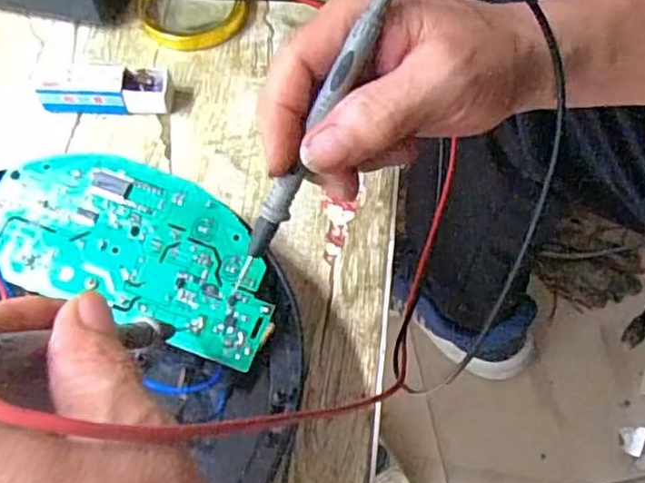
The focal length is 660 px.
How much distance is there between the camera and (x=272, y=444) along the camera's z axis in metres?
0.286

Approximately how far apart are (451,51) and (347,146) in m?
0.056

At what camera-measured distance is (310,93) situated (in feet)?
0.869

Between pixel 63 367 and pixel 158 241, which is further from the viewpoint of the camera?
pixel 158 241

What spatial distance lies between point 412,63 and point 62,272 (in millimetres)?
185

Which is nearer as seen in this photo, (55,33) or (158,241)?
(158,241)

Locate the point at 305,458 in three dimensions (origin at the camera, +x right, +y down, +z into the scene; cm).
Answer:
(-0.7, 9.9, 30.5)

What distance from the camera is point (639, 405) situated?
776 mm

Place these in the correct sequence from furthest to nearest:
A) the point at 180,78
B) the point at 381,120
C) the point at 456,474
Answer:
the point at 456,474 > the point at 180,78 > the point at 381,120

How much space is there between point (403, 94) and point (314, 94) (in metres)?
0.037

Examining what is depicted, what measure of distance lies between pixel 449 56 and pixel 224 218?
0.427ft

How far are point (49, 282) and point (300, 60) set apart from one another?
0.509ft

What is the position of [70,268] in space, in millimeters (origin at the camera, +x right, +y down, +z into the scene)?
(-116, 12, 314)

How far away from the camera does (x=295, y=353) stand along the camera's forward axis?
30.5 cm

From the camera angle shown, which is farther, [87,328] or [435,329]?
[435,329]

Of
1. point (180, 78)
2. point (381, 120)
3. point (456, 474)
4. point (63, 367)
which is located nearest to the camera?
point (63, 367)

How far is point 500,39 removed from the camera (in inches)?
10.58

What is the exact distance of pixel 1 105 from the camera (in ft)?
1.383

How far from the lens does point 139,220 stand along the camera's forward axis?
1.050 ft

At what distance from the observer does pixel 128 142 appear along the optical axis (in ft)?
1.303

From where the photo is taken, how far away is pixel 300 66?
261mm

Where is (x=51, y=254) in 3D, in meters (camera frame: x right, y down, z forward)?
(-0.125, 0.006, 0.316)

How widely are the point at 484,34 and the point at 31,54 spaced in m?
0.299
